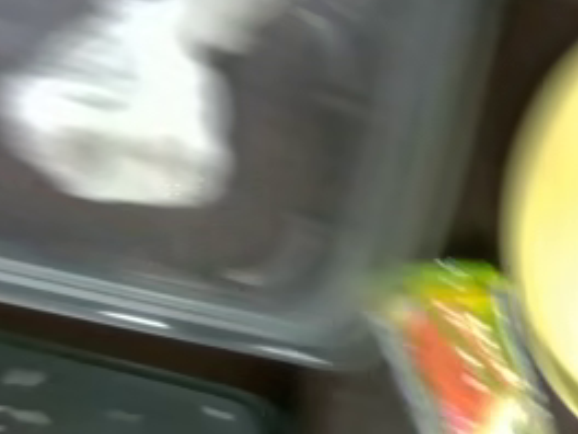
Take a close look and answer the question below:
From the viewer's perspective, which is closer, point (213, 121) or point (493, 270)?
point (213, 121)

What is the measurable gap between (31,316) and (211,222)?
6.8 centimetres

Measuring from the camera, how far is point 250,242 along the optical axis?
26.3 cm

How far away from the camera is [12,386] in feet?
0.831

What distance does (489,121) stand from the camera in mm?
276

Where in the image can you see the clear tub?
(338, 176)

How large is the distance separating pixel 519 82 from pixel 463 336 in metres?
0.104

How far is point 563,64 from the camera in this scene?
0.921ft

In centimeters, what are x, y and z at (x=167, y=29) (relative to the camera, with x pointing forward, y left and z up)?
(25.2, 3.9, 6.1)

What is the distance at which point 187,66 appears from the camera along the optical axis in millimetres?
244

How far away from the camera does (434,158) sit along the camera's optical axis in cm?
27.2

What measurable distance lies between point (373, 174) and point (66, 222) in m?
0.108

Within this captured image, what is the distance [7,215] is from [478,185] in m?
0.168

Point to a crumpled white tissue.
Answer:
[119, 99]

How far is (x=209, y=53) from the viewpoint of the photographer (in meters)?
0.248

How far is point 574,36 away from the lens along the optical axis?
0.283 meters

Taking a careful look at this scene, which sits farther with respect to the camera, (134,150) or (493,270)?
(493,270)

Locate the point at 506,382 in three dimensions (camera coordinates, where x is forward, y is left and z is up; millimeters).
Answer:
(258, -83, -63)
